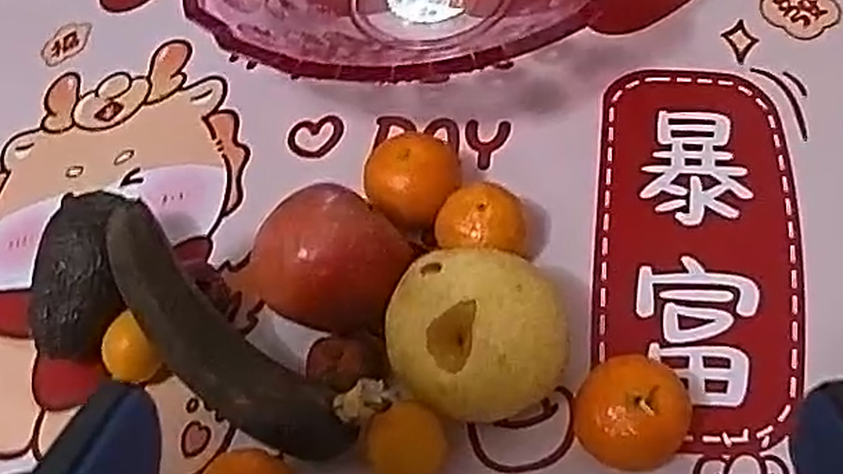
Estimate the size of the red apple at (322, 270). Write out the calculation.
Actual span ≈ 5.7 cm
Opposite edges: (298, 322), (359, 195)
Span in pixels = √((359 - 298)² + (322 - 195)²) = 141 px
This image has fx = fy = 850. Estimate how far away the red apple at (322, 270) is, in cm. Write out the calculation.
Distance from the camera = focal length · actual span / span in pixels = 850 · 5.7 / 141 = 34.4 cm
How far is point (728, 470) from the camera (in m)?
0.309
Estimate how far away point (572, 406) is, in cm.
31.7
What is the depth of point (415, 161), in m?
0.380
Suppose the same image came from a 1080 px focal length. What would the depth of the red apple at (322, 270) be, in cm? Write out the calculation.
Distance from the camera = focal length · actual span / span in pixels = 1080 · 5.7 / 141 = 43.7 cm
